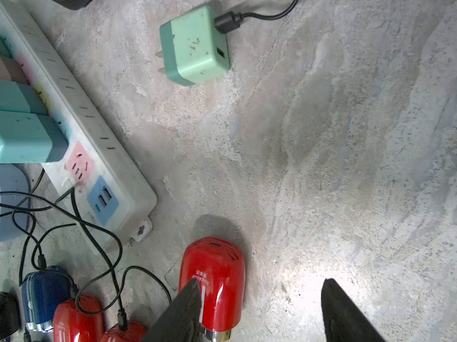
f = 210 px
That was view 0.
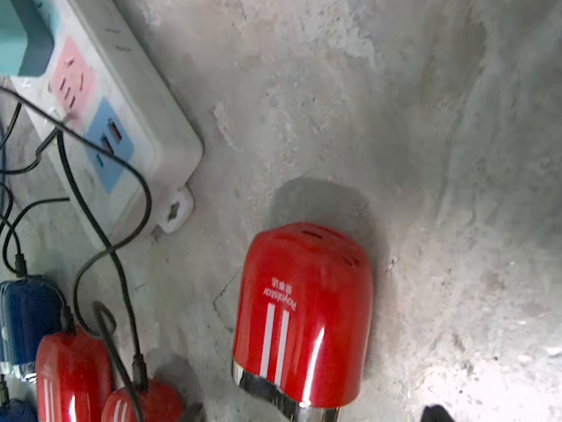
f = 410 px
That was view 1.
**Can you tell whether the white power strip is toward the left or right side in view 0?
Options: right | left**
left

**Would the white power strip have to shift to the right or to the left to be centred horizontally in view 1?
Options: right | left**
right

